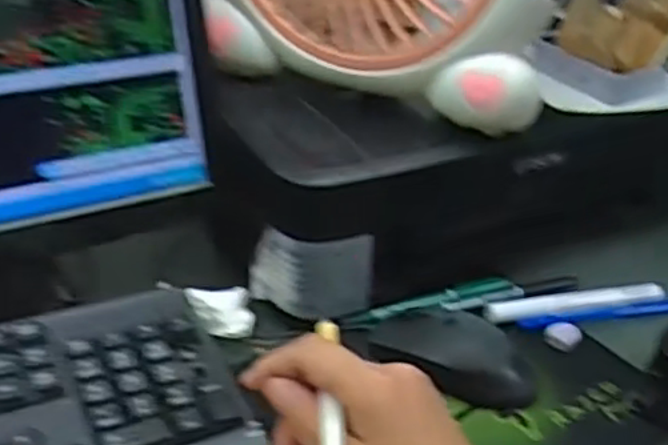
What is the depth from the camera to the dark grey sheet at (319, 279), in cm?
54.4
